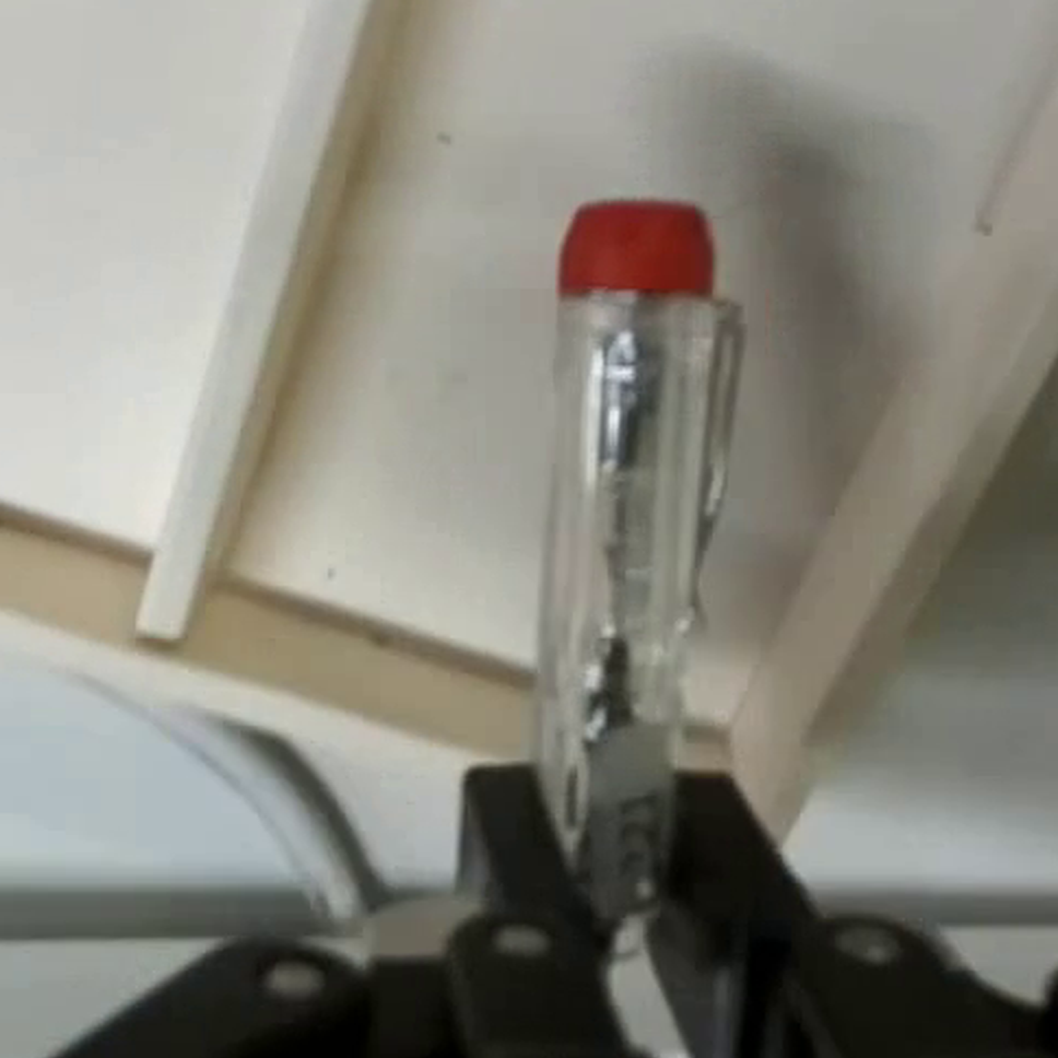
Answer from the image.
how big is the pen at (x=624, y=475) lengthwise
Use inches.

2.8 inches.

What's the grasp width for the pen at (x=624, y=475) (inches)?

0.6 inches.

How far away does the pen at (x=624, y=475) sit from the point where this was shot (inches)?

6.1 inches.

